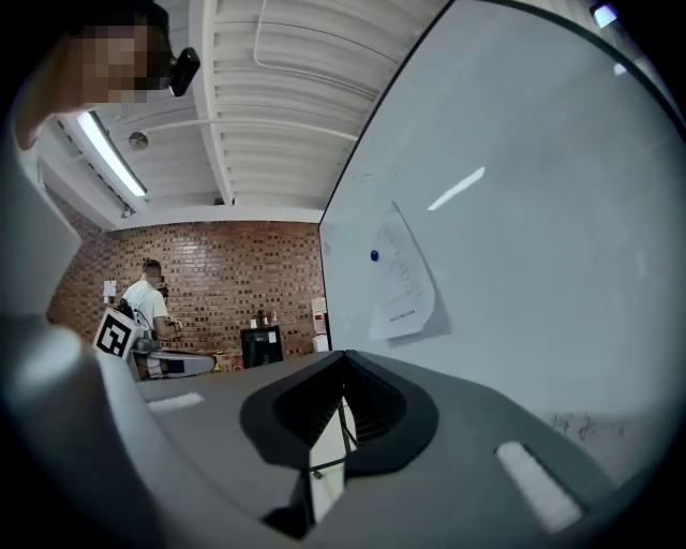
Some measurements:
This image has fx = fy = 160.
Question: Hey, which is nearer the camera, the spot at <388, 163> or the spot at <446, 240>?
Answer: The spot at <446, 240>.

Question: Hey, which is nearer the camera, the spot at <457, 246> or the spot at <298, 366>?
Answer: The spot at <298, 366>.

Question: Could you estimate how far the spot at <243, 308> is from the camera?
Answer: Approx. 1868 mm.

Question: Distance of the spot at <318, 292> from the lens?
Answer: Approx. 2268 mm.

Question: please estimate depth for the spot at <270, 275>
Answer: Approx. 2073 mm.

